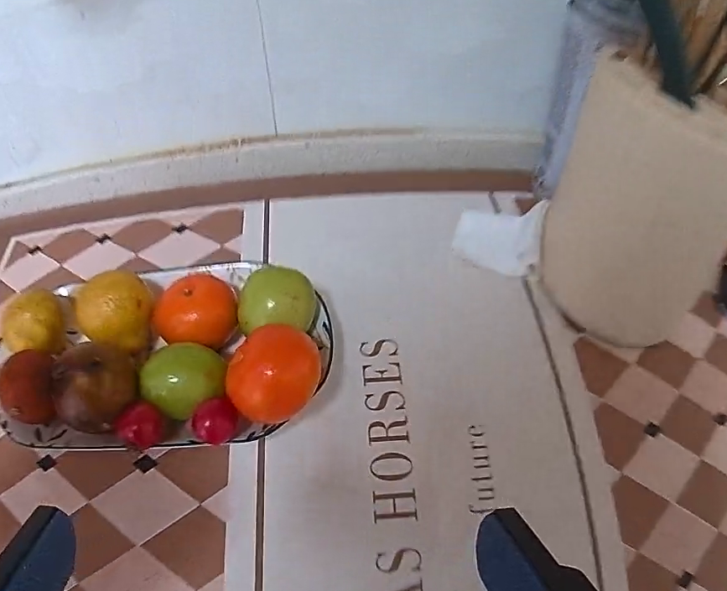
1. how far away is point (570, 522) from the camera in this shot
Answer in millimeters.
Close to 307 mm.
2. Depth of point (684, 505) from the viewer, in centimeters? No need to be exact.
About 31 cm.
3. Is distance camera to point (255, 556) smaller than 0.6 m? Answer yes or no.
Yes.
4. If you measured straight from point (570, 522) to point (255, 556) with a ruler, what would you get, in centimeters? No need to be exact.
roughly 21 cm
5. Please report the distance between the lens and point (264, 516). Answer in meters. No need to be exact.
Approximately 0.30 m.
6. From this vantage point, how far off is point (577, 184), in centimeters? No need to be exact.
It's 37 cm away.
